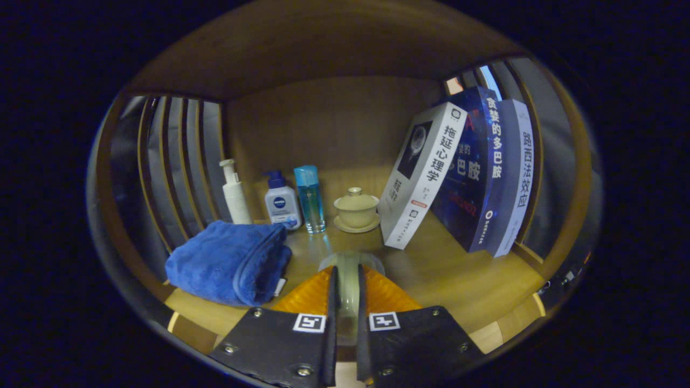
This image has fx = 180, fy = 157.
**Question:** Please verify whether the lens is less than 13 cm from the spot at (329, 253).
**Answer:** no

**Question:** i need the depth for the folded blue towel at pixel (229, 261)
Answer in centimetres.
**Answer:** 15.3 cm

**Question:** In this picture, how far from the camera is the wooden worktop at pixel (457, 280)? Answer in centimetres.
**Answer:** 17.1 cm

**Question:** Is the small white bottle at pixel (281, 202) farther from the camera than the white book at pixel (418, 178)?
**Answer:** yes

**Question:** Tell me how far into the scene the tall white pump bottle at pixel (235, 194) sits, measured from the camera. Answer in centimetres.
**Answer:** 28.9 cm

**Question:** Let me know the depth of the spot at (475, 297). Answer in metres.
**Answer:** 0.136 m

